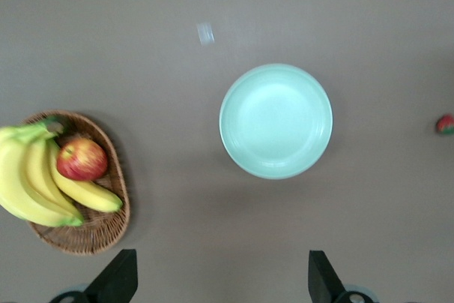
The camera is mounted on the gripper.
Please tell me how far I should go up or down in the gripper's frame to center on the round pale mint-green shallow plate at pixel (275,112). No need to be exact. up 9 centimetres
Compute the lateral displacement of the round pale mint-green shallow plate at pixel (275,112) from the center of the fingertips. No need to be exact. right 7 centimetres
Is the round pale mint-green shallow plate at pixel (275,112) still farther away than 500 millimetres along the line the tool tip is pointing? no
